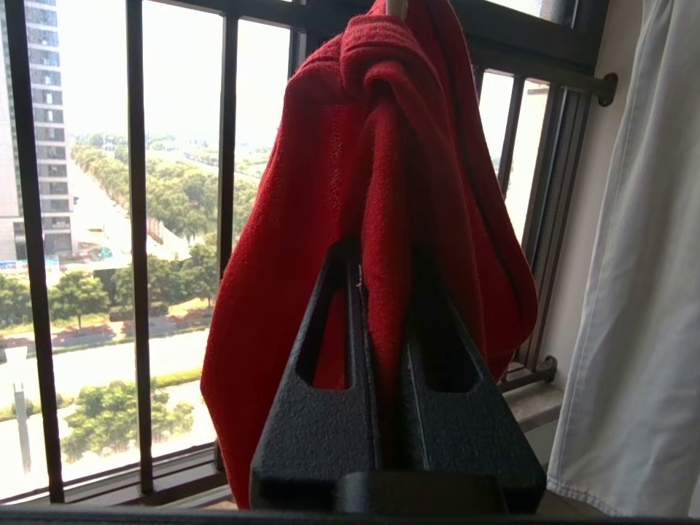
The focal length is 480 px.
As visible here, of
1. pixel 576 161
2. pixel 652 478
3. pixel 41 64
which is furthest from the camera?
pixel 576 161

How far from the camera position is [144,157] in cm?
66.0

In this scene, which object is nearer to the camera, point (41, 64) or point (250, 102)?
point (41, 64)

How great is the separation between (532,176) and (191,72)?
0.800 metres

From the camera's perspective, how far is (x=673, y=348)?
2.150ft

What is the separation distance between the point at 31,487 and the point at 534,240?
1.141 meters

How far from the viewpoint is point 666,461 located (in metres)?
0.664

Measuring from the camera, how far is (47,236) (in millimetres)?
622

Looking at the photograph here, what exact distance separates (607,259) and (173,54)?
27.05 inches

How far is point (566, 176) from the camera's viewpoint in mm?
1174

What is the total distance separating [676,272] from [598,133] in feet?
2.015

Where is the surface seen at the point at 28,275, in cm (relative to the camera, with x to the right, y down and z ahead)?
(-43.3, 1.8, 61.9)

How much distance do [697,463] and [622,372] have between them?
0.460 feet

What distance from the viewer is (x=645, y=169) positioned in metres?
0.667

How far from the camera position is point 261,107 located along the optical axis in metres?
0.733

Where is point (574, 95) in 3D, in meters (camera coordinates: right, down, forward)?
(0.519, -0.388, 1.121)

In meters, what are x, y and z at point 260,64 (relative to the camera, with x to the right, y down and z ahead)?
(-0.133, -0.294, 0.703)

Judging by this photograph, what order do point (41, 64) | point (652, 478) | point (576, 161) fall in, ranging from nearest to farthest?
point (41, 64) → point (652, 478) → point (576, 161)

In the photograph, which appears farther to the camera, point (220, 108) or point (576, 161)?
point (576, 161)

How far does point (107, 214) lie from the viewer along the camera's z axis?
2.151 ft

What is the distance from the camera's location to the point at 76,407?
70.0cm

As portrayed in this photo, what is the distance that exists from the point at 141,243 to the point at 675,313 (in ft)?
2.473
